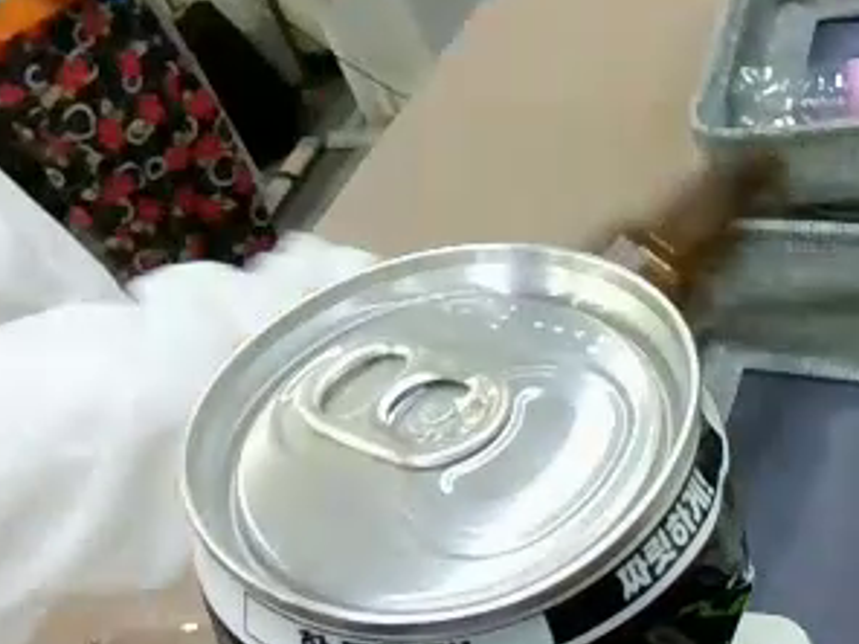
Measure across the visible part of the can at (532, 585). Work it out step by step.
Real span: about 5.3 cm
Edge pixels: (225, 642), (745, 546)
Apparent span = sqrt((745 - 225)^2 + (642 - 546)^2) = 529 px
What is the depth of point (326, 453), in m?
0.105
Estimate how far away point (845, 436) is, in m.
0.506
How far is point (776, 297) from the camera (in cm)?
54.0
